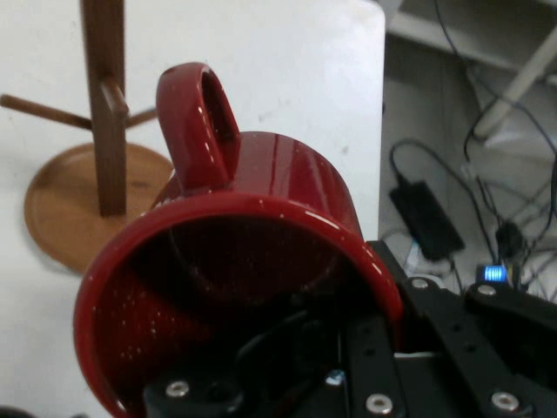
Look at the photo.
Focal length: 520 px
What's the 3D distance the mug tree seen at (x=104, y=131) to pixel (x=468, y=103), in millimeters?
1335 mm
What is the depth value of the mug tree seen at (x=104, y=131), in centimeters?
38.2 cm
